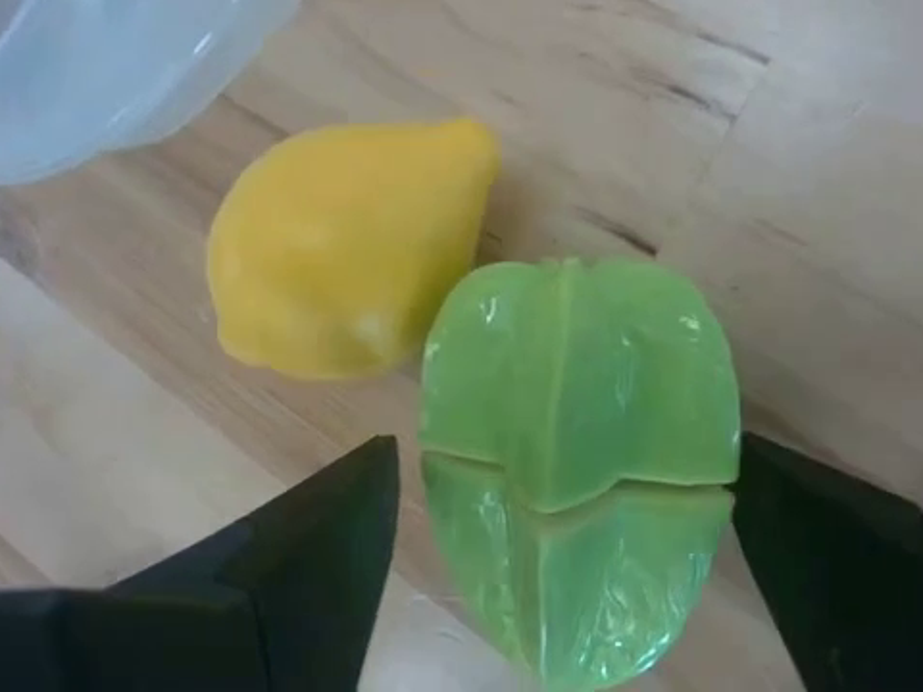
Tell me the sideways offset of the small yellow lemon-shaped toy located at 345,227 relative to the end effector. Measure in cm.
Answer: 3.6 cm to the left, roughly.
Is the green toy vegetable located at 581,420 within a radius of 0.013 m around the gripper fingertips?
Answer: no
